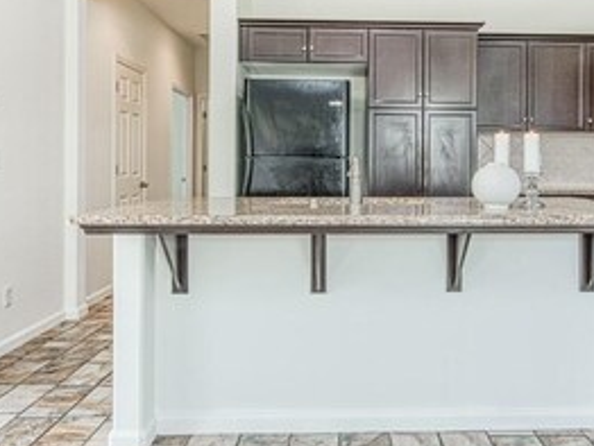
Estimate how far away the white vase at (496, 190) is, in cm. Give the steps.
Edge pixels: (496, 160), (496, 213)
Physical span ~ 21.0 cm
Span in pixels = 213 - 160 = 53 px
Focal length ~ 670 px
Depth = focal length * physical span / span in pixels = 670 * 21.0 / 53 = 265.5 cm
